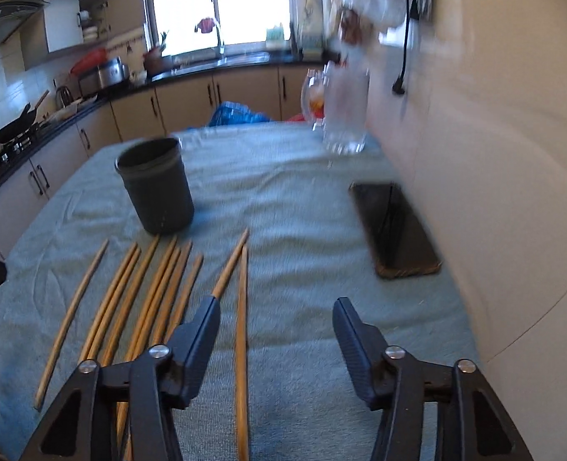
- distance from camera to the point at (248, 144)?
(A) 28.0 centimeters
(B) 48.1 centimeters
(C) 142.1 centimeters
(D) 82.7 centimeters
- B
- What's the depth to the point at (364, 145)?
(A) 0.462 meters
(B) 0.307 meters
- A
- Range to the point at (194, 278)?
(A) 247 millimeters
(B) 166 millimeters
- A
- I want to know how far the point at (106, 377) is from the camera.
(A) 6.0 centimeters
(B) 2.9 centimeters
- A
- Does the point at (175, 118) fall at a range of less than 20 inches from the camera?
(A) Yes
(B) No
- B
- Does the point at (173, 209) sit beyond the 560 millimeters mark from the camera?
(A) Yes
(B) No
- B
